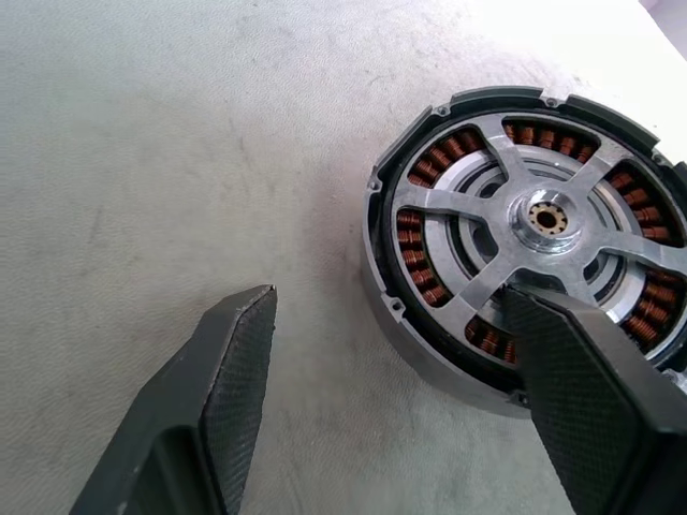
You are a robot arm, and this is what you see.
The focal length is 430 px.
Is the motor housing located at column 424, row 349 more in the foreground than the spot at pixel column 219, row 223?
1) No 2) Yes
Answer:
2)
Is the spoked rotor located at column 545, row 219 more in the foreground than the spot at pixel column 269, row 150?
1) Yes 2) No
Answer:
1)
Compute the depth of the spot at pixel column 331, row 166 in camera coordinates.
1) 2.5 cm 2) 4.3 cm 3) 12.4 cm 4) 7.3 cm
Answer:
3)
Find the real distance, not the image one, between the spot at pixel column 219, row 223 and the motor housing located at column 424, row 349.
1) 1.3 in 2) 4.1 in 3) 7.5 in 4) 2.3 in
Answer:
4)
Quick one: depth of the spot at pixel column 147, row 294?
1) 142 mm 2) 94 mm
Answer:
2)
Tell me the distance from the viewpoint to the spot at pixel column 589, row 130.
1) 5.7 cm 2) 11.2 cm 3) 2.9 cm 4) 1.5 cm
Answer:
2)
